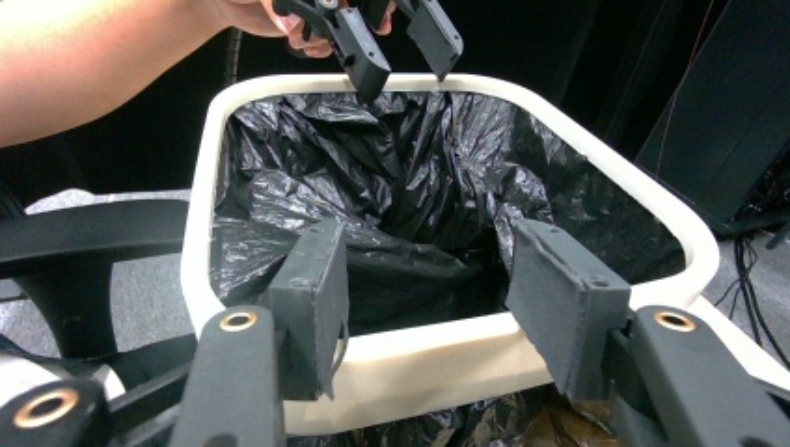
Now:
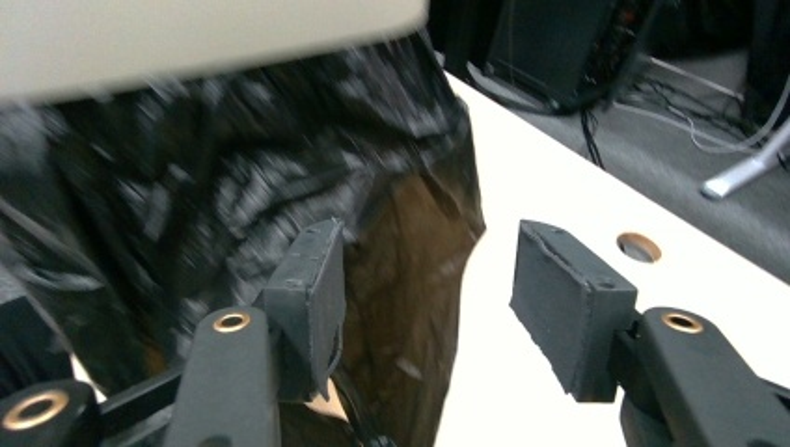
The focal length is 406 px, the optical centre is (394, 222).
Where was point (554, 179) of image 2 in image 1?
hidden
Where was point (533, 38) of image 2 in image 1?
[689, 152]
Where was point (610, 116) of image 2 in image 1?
[776, 253]
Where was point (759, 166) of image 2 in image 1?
out of view
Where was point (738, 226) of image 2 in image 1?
out of view
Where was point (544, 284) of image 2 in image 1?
on the gripper
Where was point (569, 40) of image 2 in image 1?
[734, 162]
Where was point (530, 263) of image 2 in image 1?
on the gripper
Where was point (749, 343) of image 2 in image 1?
out of view
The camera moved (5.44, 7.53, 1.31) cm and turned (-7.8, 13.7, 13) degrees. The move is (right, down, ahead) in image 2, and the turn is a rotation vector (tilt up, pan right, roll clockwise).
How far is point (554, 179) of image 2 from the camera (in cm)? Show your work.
In image 1: hidden, so can't triangulate
Depth ≈ 51.7 cm
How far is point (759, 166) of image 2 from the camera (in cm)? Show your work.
In image 1: out of view, so can't triangulate
Depth ≈ 157.2 cm
